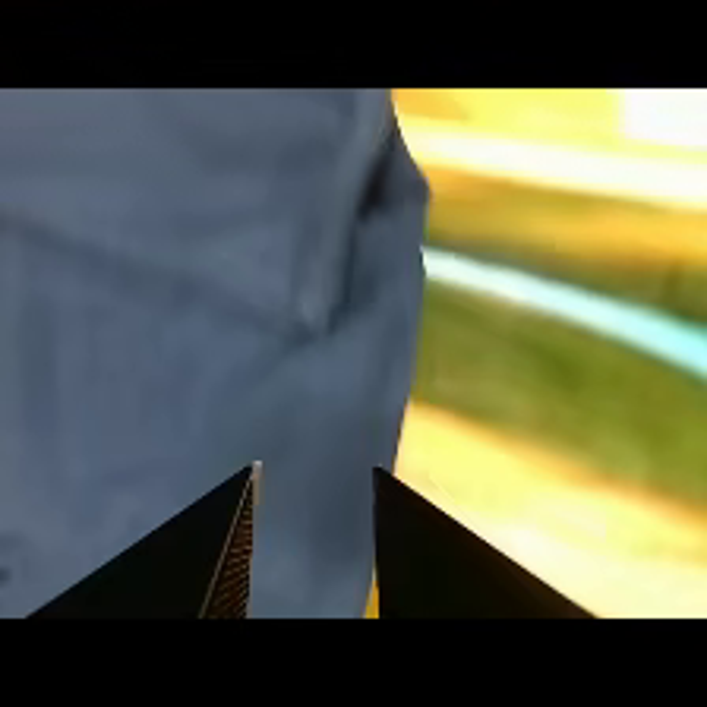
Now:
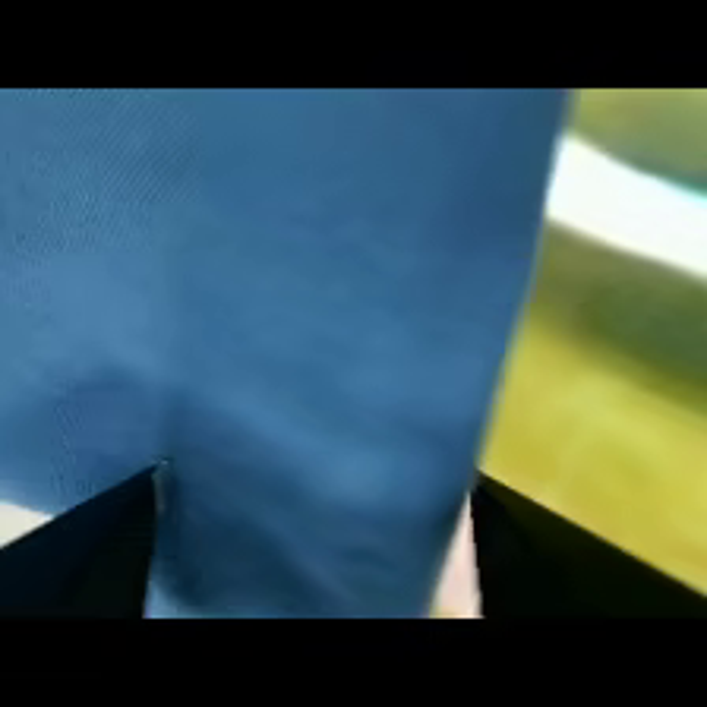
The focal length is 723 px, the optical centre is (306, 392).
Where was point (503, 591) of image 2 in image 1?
on the gripper
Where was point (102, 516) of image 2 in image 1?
on the gripper
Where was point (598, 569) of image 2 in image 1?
on the gripper
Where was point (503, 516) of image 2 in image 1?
on the gripper
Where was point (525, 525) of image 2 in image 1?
on the gripper
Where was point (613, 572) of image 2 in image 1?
on the gripper
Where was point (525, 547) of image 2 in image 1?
on the gripper
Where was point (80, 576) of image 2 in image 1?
on the gripper
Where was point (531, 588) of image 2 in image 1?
on the gripper
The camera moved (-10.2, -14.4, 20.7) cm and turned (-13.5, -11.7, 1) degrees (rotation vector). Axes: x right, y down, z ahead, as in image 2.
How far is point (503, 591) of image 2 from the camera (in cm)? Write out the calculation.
Same point in image 1: it moves with the camera, so can't triangulate
Depth ≈ 16.9 cm
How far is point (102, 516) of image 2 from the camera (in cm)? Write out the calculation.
Same point in image 1: it moves with the camera, so can't triangulate
Depth ≈ 15.9 cm
